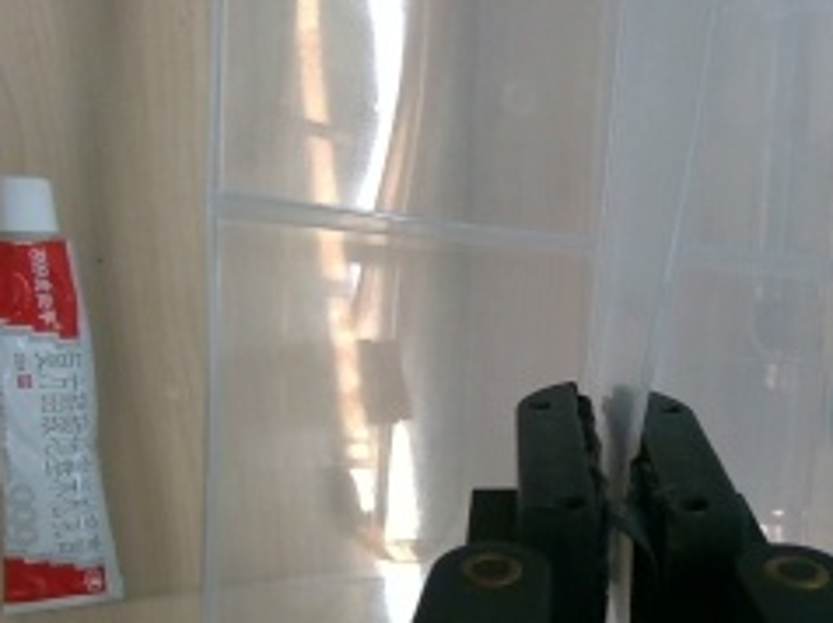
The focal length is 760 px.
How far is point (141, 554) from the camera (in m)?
0.26
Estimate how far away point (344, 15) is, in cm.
27.3
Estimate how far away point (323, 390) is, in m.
0.29
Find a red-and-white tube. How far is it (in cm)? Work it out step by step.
Pixel: (50, 428)
Endpoints: (35, 178), (62, 608)
Span in the image = √((62 - 35)² + (608 - 178)²) = 431 px
Physical span ≈ 14.0 cm
Depth = focal length × physical span / span in the image = 760 × 14.0 / 431 = 24.7 cm
